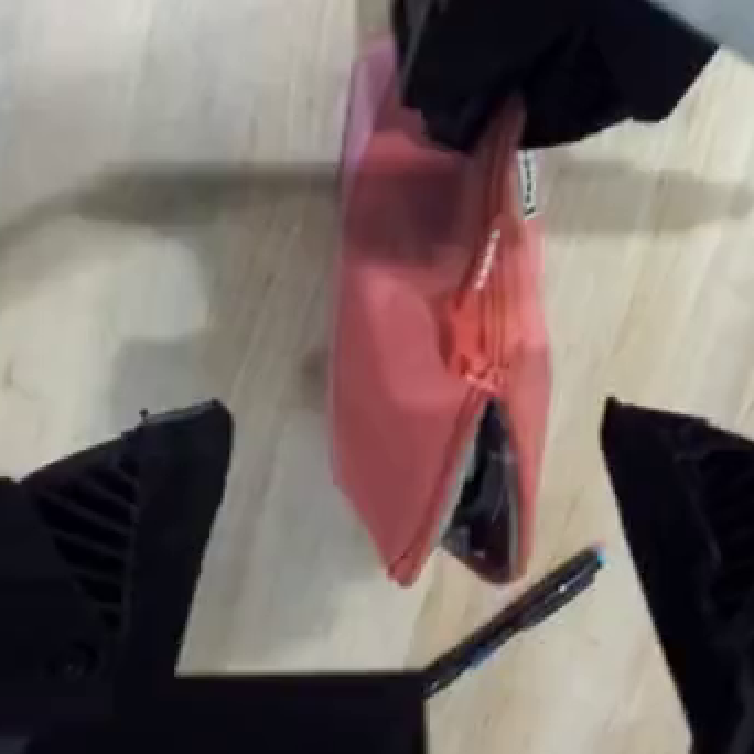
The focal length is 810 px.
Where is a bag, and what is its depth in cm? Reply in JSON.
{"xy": [439, 358], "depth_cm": 30.2}
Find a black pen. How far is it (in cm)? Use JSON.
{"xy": [567, 583], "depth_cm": 42.1}
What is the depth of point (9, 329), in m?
0.341
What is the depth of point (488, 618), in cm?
42.6
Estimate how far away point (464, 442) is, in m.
0.301
